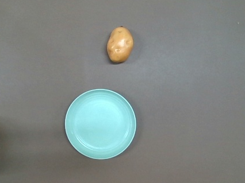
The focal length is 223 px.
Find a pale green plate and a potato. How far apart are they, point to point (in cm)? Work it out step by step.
Pale green plate: at (100, 123), depth ≈ 62.9 cm
Potato: at (120, 44), depth ≈ 56.6 cm
Gap in the image plane ≈ 21.2 cm
Depth gap = 62.9 − 56.6 = 6.3 cm
Total distance = √(gap in the image plane² + depth gap²) = √(21.2² + 6.3²) = 22.1 cm
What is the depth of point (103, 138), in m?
0.63
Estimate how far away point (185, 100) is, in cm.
63.0
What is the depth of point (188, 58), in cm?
61.9
